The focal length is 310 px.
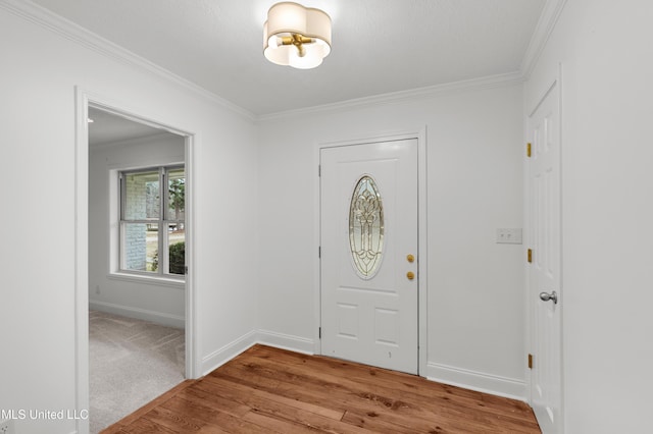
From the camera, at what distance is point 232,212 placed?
10.0 ft

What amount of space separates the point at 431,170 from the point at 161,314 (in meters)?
3.77

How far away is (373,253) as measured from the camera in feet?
9.50

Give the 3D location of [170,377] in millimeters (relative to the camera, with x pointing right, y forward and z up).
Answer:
(-1341, 2678, -1385)

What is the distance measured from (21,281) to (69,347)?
0.47 metres

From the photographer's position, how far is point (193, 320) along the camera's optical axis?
2627 millimetres

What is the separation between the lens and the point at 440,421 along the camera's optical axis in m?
2.11

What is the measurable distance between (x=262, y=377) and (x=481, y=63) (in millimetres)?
3023

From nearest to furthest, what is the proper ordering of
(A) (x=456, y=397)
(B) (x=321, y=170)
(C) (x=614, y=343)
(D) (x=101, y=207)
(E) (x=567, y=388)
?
(C) (x=614, y=343) < (E) (x=567, y=388) < (A) (x=456, y=397) < (B) (x=321, y=170) < (D) (x=101, y=207)

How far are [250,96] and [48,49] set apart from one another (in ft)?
4.63

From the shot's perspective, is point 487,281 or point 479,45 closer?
point 479,45

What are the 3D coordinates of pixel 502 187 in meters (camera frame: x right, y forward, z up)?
(1.38, 2.43, 0.23)

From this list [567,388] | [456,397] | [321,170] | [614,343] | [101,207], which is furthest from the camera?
[101,207]

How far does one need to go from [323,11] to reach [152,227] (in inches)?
154

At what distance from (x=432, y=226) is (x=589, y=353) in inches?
58.9

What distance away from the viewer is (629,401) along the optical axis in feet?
3.14

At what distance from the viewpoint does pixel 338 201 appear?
3.01 meters

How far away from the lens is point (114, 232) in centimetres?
449

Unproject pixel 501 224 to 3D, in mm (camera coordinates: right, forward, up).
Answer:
(1374, 2439, -60)

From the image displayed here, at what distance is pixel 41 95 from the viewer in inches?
65.1

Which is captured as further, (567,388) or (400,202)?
(400,202)

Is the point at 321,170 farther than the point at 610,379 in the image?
Yes

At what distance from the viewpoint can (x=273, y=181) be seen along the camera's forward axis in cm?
331
